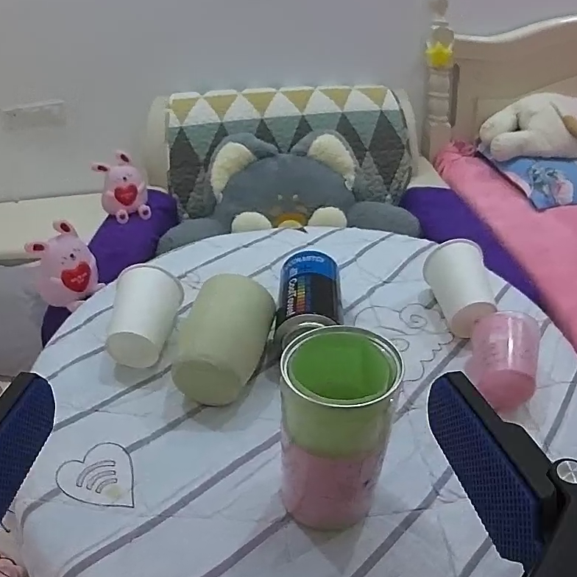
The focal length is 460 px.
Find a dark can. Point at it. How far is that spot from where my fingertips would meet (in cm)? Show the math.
Where the fingertips would meet: pixel (236, 363), depth ≈ 13.1 cm
Dark can: pixel (311, 294), depth ≈ 40.4 cm
Forward = object depth − fingertip depth = 40.4 − 13.1 = 27.3 cm
Right of the fingertips ≈ 6.7 cm
Down from the fingertips ≈ 1.0 cm
Straight-line distance = √(forward² + right² + down²) = √(27.3² + 6.7² + 1.0²) = 28.1 cm
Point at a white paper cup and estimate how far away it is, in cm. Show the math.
Pixel: (147, 300)
Edge pixels: (130, 366), (155, 265)
Span in pixels = √((155 − 130)² + (366 − 265)²) = 104 px
Physical span ≈ 10.3 cm
Depth = focal length × physical span / span in pixels = 460 × 10.3 / 104 = 45.6 cm
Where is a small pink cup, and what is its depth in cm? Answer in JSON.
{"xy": [503, 366], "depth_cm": 30.4}
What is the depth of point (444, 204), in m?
0.994
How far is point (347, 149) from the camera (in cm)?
109.1
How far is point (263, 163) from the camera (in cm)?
107.4
